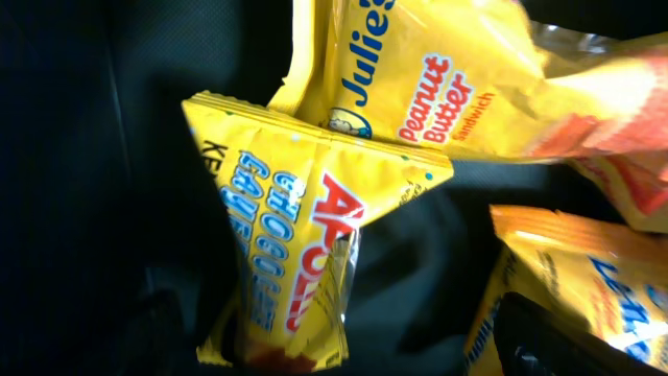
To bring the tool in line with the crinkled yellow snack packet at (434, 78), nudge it right.
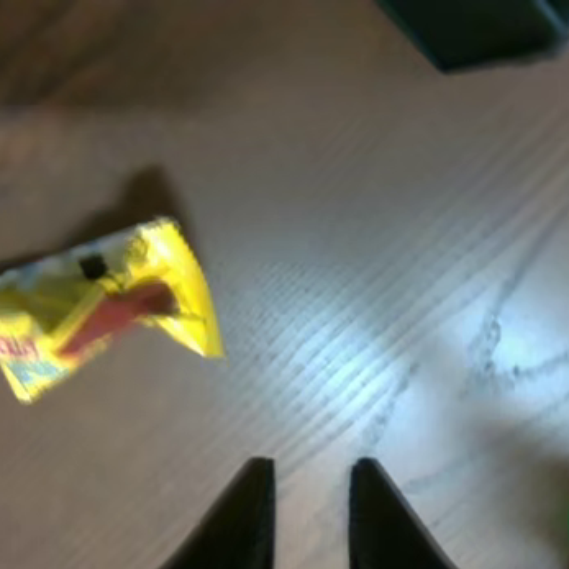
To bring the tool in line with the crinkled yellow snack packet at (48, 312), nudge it left.
